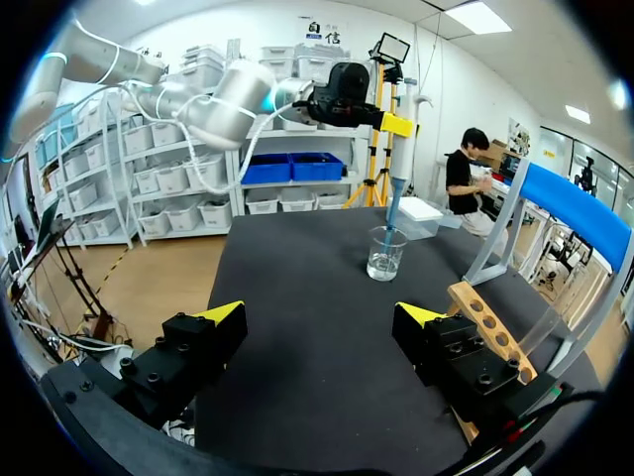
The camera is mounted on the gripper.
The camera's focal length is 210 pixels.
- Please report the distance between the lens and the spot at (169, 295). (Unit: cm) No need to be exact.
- approximately 119 cm
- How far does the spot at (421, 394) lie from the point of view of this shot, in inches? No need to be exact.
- approximately 7 in
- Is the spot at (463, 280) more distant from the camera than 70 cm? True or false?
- false
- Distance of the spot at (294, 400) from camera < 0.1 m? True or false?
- false
